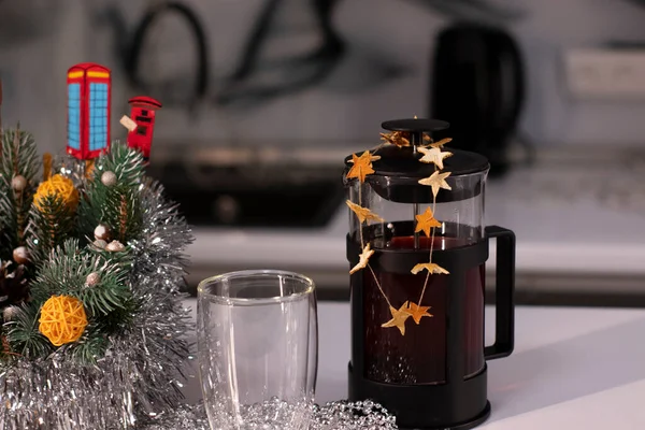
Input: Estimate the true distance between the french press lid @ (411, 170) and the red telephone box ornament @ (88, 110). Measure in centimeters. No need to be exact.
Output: 24 cm
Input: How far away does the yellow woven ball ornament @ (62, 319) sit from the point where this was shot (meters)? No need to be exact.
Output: 0.91 m
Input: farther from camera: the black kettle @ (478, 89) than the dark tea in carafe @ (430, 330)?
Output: Yes
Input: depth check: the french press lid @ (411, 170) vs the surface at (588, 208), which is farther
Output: The surface at (588, 208)
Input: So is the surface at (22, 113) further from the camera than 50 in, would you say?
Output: Yes
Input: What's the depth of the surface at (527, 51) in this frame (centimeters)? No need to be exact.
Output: 222 cm
